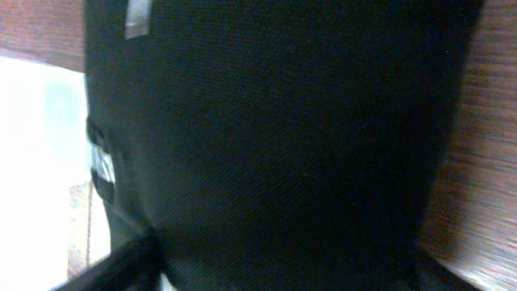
[request] The distance from the gripper fingertips to the black garment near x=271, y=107 is what?
[reply] Distance is 5.2 centimetres.
